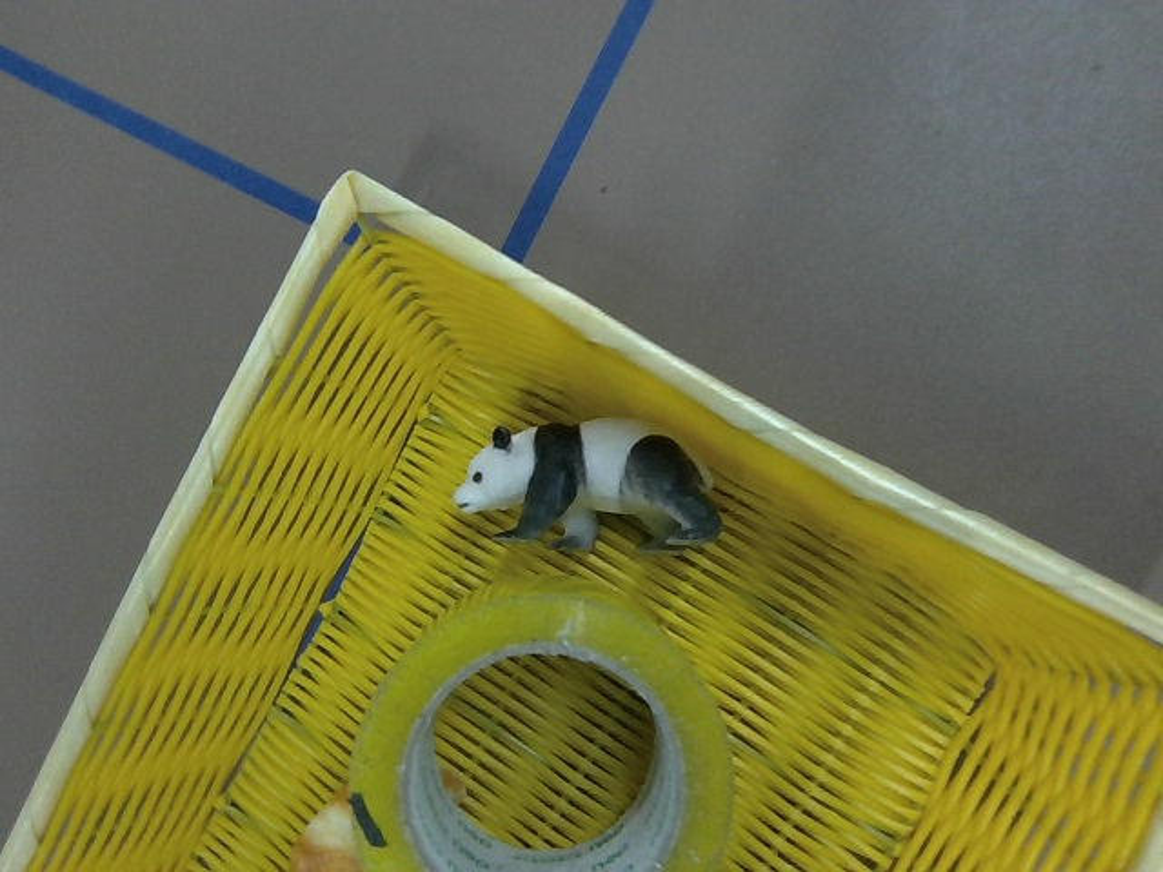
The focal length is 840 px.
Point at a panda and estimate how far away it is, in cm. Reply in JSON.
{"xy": [607, 464], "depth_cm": 27.8}
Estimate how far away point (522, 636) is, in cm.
24.9
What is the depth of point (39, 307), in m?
0.36
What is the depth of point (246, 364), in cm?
26.9
